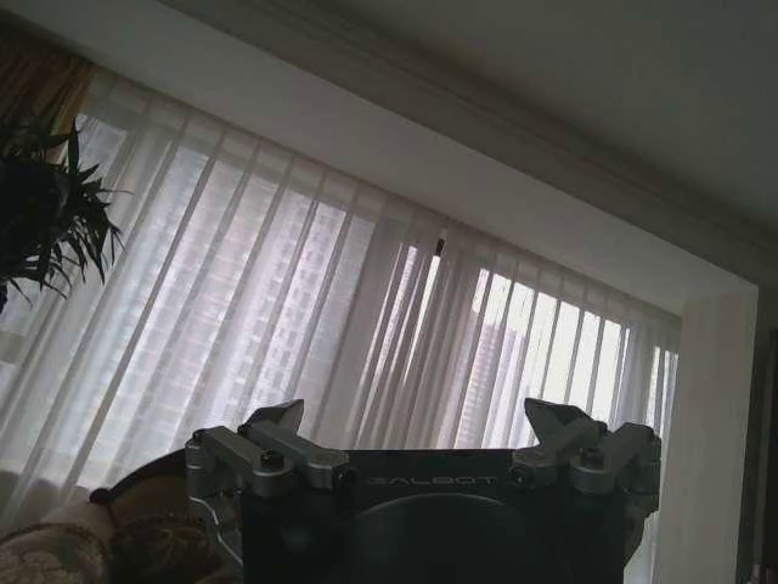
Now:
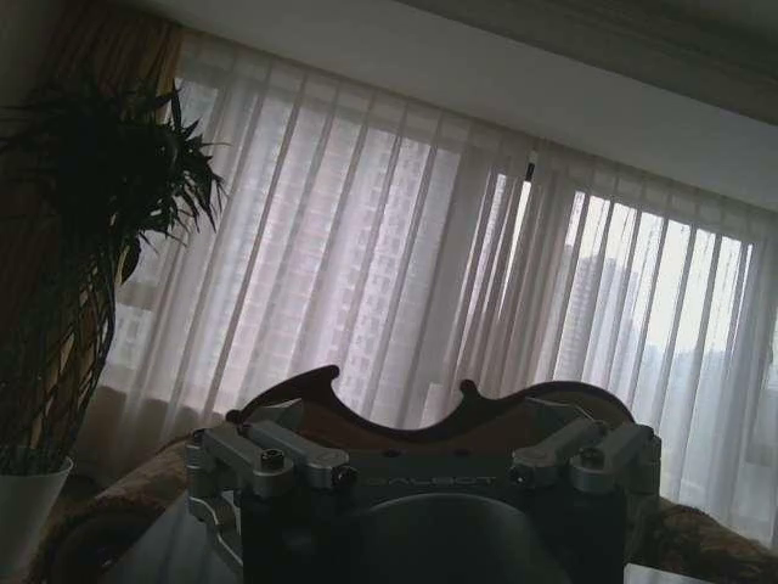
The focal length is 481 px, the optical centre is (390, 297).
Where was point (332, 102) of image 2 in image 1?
[250, 160]
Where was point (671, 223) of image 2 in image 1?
[563, 304]
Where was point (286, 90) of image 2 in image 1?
[202, 142]
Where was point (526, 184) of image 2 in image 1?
[436, 258]
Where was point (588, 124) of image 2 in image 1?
[494, 210]
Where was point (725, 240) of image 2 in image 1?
[607, 322]
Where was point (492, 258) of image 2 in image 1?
[400, 328]
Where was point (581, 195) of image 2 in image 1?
[485, 272]
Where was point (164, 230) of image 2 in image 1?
[41, 279]
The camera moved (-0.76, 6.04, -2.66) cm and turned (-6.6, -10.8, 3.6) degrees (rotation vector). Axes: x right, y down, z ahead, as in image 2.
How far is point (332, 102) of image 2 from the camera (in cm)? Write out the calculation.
Same point in image 1: (250, 160)
Lens distortion: small
With the camera's turn undone = (250, 160) rotated by (6.6, 10.8, -3.6) degrees = (331, 111)
Parallax in y = 111 - 102 = 9 px, too small to triangulate
Depth: about 255.9 cm
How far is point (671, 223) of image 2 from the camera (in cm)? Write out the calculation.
Same point in image 1: (563, 304)
Lens distortion: small
With the camera's turn undone = (563, 304) rotated by (6.6, 10.8, -3.6) degrees = (674, 231)
Parallax in y = 231 - 223 = 8 px, too small to triangulate
Depth: about 278.2 cm
